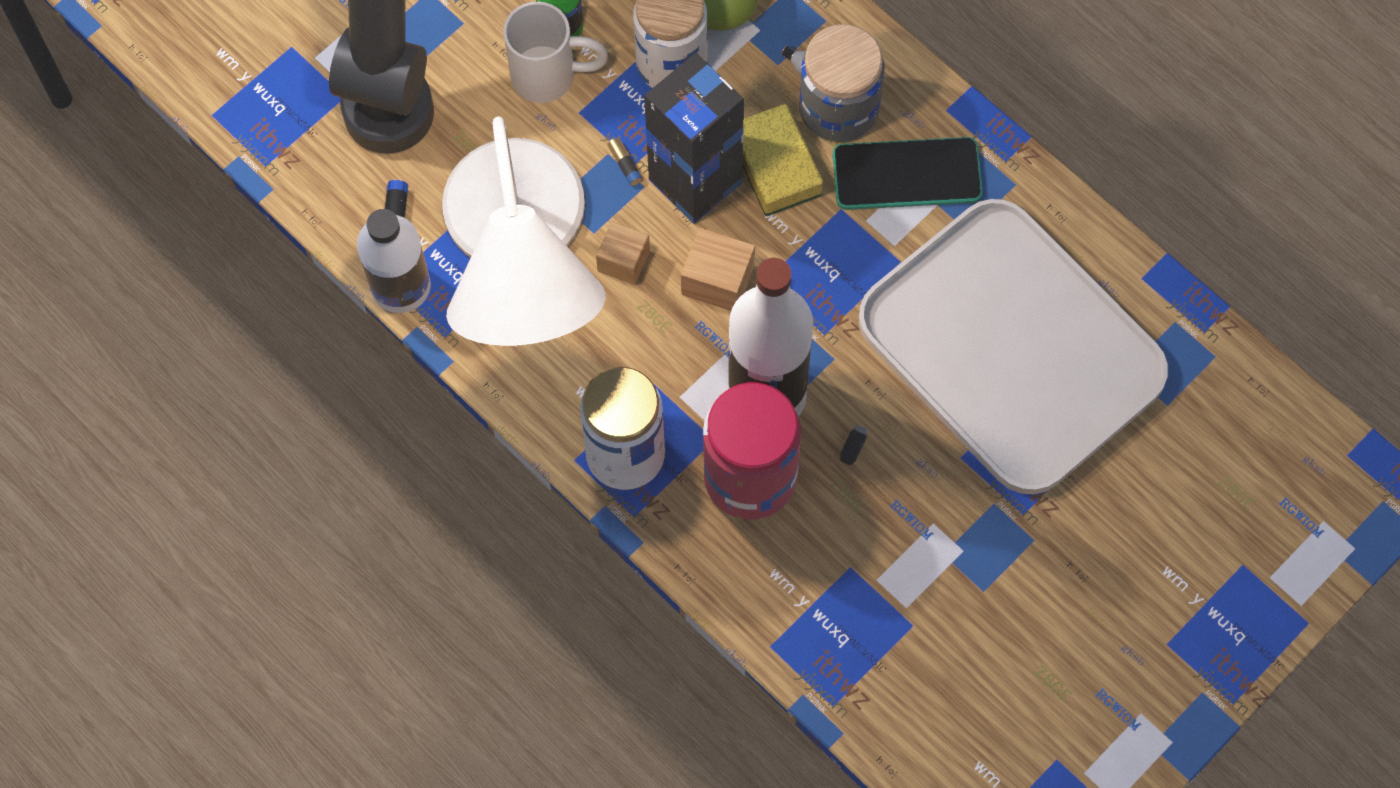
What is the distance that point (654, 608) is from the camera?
3.24m

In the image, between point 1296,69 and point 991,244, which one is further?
point 1296,69

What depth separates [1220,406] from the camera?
8.297ft

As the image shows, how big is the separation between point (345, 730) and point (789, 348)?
3.583 ft

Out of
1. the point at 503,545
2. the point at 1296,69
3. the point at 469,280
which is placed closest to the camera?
the point at 469,280

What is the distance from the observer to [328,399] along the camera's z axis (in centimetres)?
334.1

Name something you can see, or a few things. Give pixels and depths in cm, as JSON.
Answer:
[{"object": "sponge", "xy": [778, 161], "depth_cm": 258.5}, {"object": "battery", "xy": [624, 161], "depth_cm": 260.8}]

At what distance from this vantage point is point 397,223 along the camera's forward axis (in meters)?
2.44

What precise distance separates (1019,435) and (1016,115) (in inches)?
41.39

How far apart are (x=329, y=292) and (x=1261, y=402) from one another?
1.35 metres

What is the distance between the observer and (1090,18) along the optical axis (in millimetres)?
3527

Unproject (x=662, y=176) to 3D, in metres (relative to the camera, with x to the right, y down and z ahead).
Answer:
(-0.037, -0.215, 2.570)

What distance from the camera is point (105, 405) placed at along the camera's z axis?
334.0 cm

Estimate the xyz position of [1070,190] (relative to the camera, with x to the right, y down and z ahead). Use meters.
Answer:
(0.371, -0.204, 2.610)

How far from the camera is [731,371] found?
2439mm

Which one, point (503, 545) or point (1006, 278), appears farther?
point (503, 545)

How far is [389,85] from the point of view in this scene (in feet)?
8.27

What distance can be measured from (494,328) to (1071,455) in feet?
1.96
